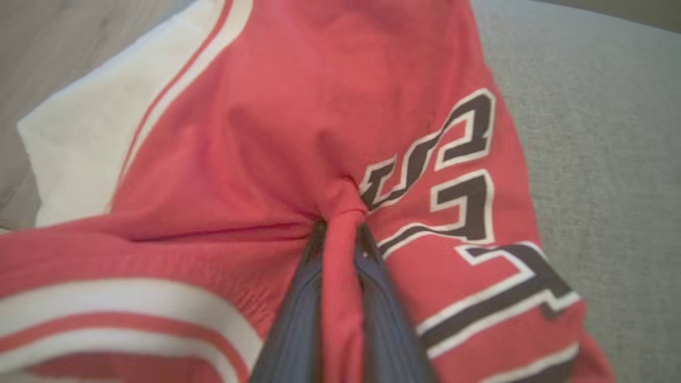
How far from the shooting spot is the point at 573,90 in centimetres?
11.6

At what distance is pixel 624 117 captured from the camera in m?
0.108

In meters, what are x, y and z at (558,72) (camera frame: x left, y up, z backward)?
(-0.103, 0.062, -0.119)

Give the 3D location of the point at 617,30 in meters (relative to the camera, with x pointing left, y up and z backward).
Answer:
(-0.147, 0.092, -0.127)

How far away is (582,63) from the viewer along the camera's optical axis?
0.118 metres

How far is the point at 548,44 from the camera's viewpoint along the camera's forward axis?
12.3cm

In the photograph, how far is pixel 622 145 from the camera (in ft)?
0.343

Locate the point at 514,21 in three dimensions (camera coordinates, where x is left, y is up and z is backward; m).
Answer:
(-0.088, 0.093, -0.128)

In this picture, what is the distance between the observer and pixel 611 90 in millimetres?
112

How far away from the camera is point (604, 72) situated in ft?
0.380

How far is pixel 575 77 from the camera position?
0.116 m

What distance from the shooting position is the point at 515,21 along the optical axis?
128 millimetres
